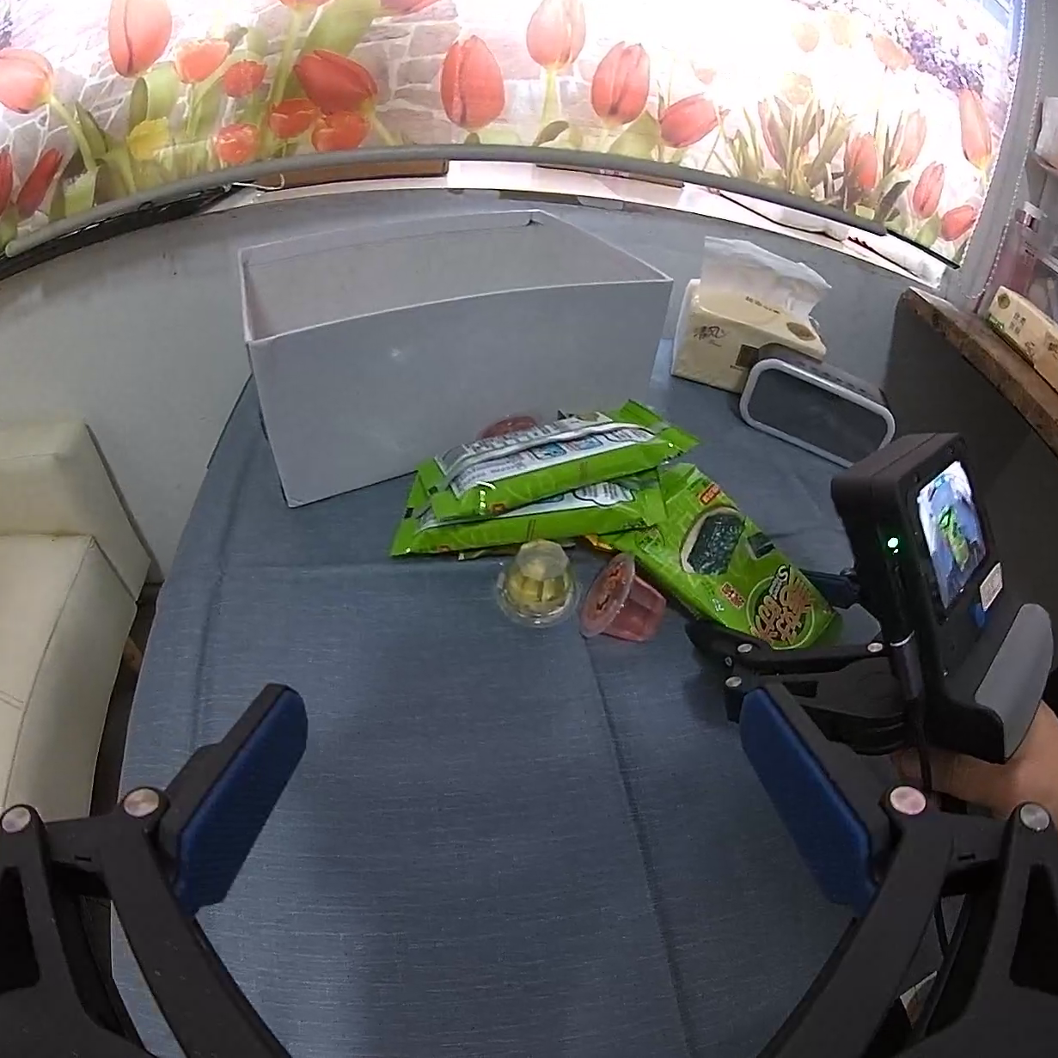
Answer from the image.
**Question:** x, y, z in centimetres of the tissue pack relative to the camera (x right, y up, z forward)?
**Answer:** (19.9, 18.3, 41.3)

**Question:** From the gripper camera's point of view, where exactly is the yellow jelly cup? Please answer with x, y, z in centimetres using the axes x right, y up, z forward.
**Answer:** (0.5, -3.0, 27.3)

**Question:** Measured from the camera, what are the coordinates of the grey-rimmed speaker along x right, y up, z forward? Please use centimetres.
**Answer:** (24.4, 10.2, 39.4)

